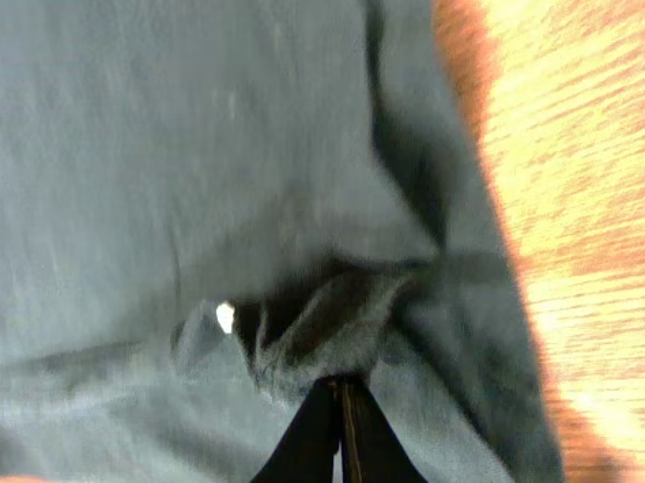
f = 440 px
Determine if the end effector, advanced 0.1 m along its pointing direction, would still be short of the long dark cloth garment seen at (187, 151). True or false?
false

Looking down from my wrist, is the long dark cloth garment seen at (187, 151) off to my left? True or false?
true

